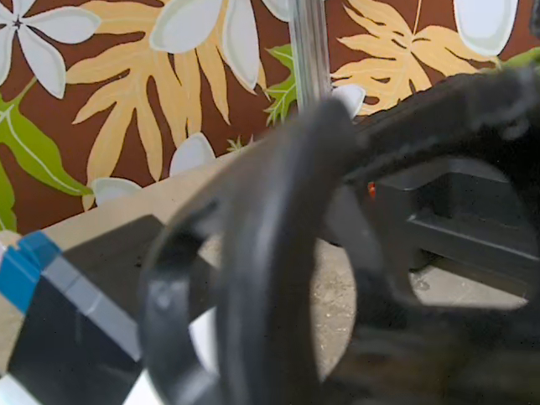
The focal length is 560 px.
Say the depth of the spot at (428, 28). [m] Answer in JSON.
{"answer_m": 0.672}
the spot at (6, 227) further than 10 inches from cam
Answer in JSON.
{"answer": true}
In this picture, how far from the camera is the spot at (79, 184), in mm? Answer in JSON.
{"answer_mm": 671}
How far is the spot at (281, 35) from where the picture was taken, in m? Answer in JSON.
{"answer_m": 0.805}
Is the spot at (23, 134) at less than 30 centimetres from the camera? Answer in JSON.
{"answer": false}
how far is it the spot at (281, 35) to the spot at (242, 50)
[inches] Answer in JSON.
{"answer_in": 2.7}
